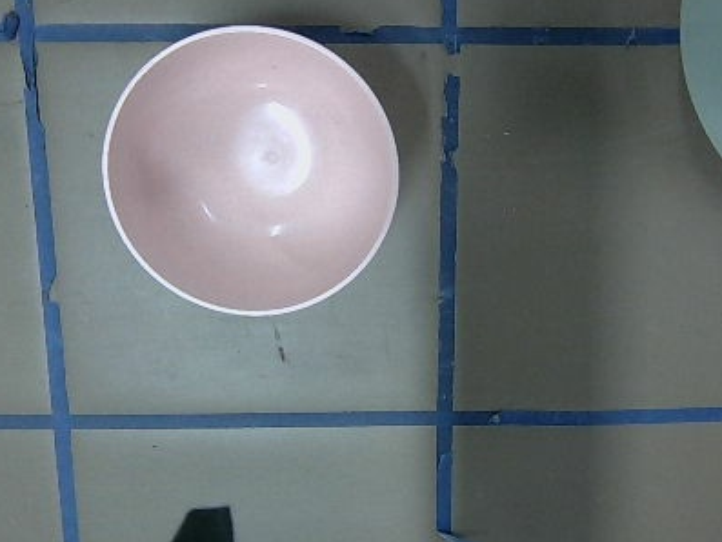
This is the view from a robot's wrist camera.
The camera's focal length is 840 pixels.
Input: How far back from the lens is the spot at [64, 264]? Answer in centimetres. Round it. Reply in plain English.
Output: Estimated at 52 centimeters.
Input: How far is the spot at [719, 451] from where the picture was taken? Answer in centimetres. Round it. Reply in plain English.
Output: Looks like 54 centimeters.
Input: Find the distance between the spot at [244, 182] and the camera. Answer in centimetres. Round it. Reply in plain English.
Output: Roughly 49 centimeters from the viewpoint.
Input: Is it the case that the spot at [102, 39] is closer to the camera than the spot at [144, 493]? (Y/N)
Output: Y
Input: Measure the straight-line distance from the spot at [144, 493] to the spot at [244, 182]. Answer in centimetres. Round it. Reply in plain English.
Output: Roughly 22 centimeters.
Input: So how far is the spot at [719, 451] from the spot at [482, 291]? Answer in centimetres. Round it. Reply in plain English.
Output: Estimated: 19 centimeters.
